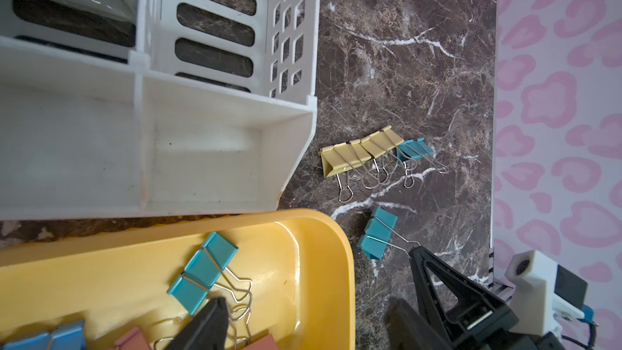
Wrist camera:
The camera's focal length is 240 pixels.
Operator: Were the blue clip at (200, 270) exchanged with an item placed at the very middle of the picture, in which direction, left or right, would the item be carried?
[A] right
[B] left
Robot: [B]
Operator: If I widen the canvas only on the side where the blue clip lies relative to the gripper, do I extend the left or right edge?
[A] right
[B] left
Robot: [B]
